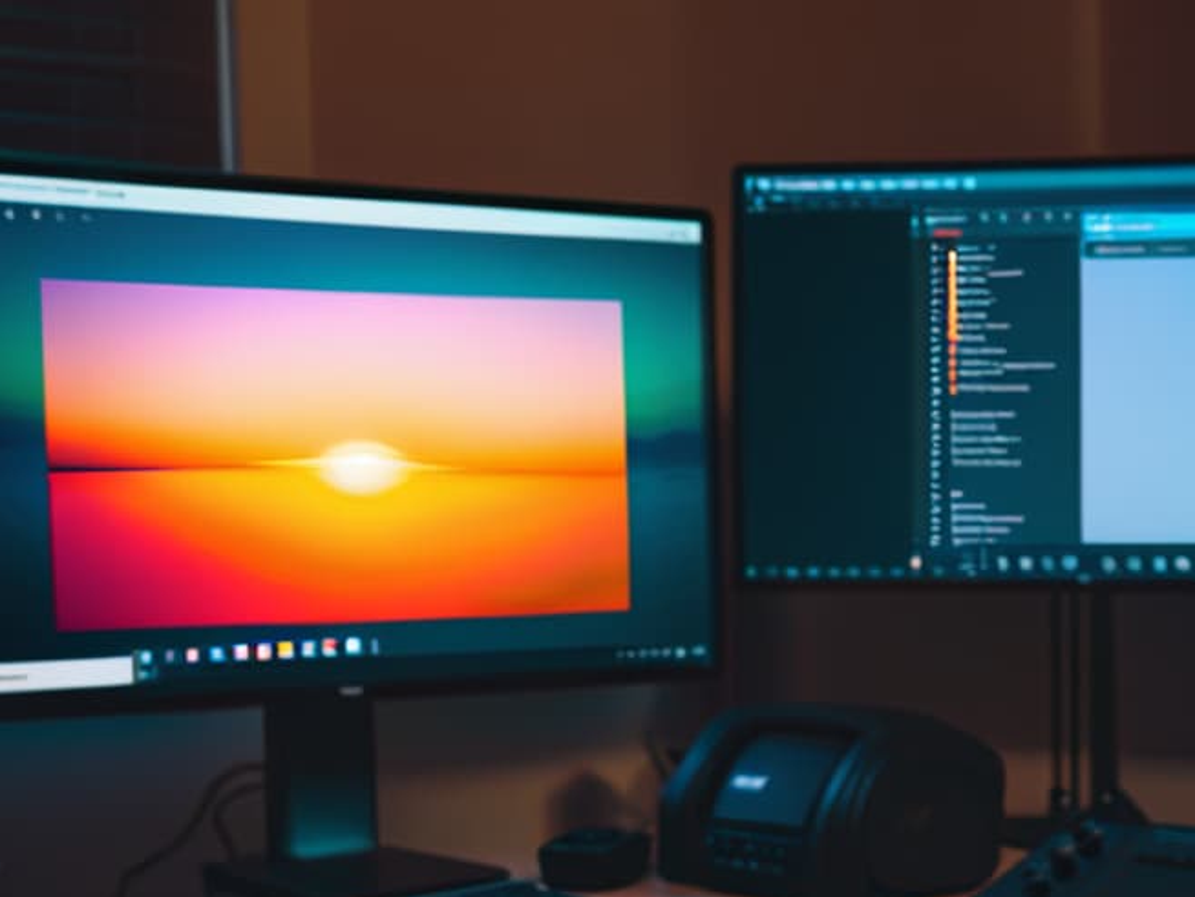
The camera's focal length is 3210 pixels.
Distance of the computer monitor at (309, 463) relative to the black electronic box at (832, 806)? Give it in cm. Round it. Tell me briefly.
Straight line: 41 centimetres.
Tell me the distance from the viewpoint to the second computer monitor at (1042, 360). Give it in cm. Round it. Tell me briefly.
The depth is 218 centimetres.
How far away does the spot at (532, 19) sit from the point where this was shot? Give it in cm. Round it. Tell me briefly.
Its depth is about 234 centimetres.
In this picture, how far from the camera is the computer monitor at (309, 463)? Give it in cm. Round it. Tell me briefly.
Around 210 centimetres.
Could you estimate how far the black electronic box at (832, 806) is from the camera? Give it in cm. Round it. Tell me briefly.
208 centimetres, roughly.
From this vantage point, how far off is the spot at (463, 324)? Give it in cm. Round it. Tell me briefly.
Roughly 215 centimetres.
